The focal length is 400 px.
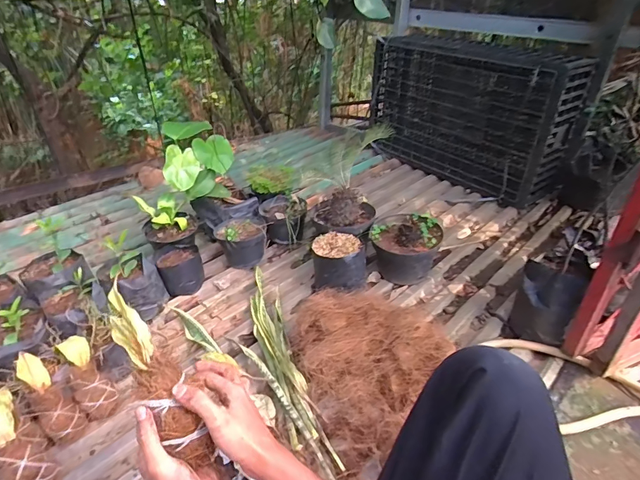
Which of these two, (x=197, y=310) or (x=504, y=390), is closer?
(x=504, y=390)

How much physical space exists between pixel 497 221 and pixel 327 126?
4.280ft

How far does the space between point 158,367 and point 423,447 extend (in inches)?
11.54

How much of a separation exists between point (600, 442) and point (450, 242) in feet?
2.47

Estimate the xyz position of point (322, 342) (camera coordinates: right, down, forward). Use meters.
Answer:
(0.006, 0.228, 0.882)

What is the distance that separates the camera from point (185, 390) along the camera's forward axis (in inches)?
16.72

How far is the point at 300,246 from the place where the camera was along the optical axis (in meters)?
1.35

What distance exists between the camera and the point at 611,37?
124.8cm

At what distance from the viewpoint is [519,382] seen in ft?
1.30

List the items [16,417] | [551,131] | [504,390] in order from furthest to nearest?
[551,131], [16,417], [504,390]

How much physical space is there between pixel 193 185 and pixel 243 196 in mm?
235

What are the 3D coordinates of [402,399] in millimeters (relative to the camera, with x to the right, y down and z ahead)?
(172, 333, 829)

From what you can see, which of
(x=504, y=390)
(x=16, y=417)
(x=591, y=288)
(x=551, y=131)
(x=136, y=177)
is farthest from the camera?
(x=136, y=177)

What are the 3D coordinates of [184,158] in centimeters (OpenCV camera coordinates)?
(-42.4, -25.4, 123.7)

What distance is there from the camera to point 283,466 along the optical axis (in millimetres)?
404

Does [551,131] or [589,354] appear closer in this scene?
[589,354]

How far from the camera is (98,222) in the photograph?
152.5cm

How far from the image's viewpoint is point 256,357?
3.140 ft

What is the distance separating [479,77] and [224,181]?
1.10 meters

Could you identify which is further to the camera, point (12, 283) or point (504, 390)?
point (12, 283)

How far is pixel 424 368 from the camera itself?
0.86 meters

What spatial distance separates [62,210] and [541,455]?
5.942 feet

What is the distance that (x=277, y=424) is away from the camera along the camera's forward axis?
83.3 cm
